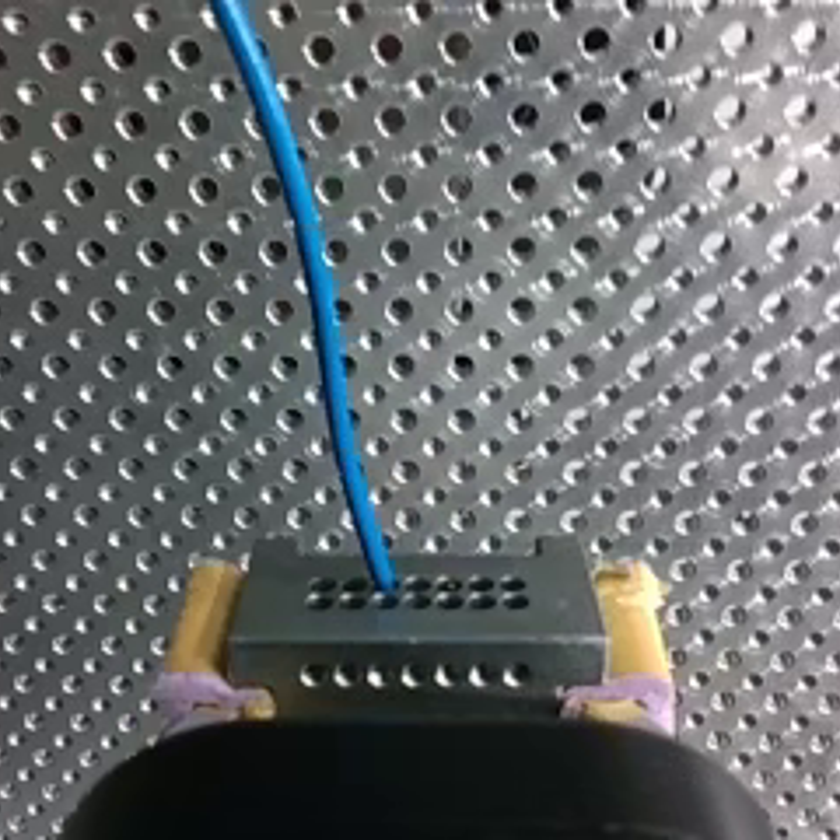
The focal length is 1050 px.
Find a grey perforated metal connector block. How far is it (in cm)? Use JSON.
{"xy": [467, 645], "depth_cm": 11.0}
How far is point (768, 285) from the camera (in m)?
0.333
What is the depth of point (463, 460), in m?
0.369
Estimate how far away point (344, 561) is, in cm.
12.3
